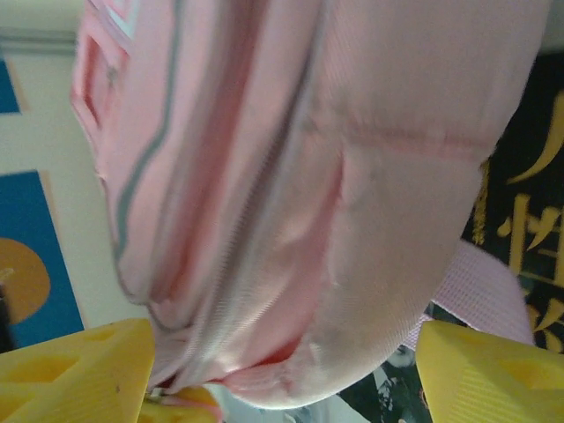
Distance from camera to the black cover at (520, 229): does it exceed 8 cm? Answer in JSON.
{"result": true}

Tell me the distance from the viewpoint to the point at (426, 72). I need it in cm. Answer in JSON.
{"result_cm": 8.2}

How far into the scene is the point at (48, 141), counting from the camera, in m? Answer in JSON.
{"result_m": 0.665}

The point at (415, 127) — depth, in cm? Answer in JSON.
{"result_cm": 8.5}

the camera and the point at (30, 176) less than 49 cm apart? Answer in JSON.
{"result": false}

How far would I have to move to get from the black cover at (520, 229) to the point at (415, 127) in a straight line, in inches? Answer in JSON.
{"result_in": 2.9}

